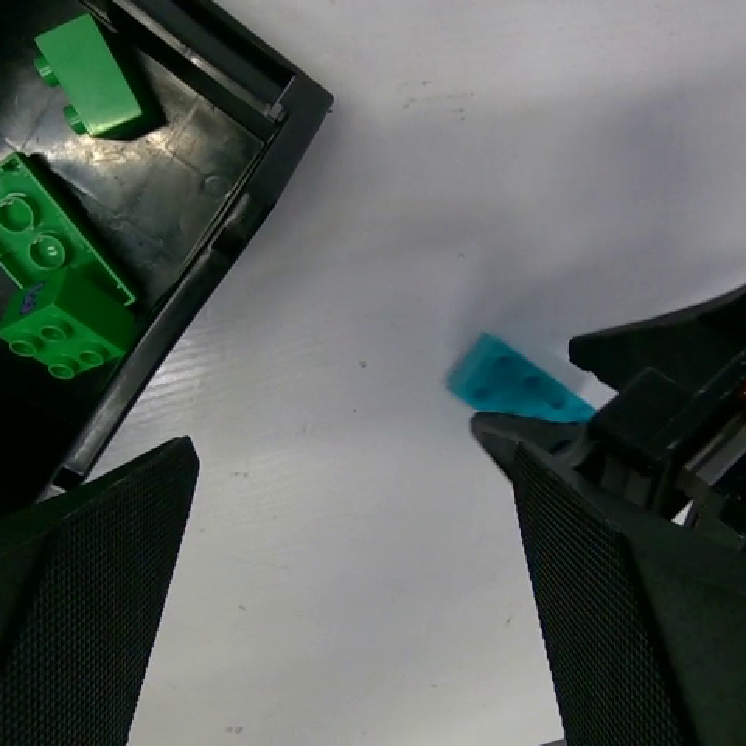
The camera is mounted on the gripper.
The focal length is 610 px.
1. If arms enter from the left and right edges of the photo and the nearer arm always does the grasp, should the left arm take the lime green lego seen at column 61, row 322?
yes
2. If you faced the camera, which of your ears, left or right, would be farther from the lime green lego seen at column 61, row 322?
left
